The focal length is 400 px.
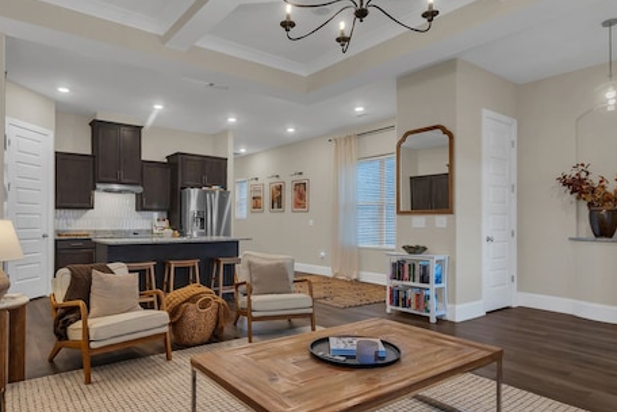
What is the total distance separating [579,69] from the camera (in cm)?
527

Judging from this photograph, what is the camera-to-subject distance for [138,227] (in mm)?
7416

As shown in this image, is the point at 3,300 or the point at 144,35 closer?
the point at 3,300

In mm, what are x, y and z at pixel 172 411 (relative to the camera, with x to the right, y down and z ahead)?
(-862, 1292, 2435)

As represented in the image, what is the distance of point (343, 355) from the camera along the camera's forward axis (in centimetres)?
219

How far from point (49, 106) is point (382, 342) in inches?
238

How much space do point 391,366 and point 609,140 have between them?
15.1 ft

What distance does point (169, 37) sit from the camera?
3.95m

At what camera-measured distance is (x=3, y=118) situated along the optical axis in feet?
11.3

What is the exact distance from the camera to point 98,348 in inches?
112

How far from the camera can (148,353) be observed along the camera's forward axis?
3.48 m

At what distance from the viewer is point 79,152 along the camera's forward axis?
6.60 m

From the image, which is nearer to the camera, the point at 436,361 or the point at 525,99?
the point at 436,361

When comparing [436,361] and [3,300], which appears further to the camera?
[3,300]

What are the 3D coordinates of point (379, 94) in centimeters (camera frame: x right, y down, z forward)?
(101, -163, 600)

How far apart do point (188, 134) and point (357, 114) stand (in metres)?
3.52

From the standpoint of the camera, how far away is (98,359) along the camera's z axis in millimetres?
3283

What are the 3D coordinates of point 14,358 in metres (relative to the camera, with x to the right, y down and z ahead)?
(-2.17, 1.12, 2.74)

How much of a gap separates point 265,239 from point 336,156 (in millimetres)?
3079

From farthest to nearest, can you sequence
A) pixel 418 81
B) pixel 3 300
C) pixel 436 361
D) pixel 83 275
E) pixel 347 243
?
pixel 347 243 → pixel 418 81 → pixel 83 275 → pixel 3 300 → pixel 436 361

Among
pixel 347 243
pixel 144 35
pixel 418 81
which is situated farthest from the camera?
pixel 347 243

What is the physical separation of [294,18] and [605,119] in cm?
392

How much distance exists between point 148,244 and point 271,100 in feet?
9.24
